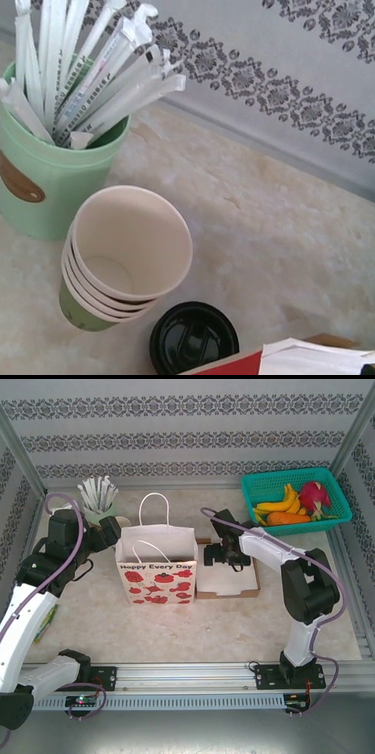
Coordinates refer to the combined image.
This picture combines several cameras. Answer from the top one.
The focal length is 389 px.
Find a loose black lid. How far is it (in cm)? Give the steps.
Pixel: (193, 340)
Edges: (149, 349), (230, 321)
Apparent size = √((230 − 149)² + (349 − 321)²) = 86 px
Physical size ≈ 9.0 cm
Distance from the camera = focal length × physical size / apparent size = 389 × 9.0 / 86 = 40.7 cm
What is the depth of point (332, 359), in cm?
18.2
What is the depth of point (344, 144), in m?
0.621
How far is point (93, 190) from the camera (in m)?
0.354
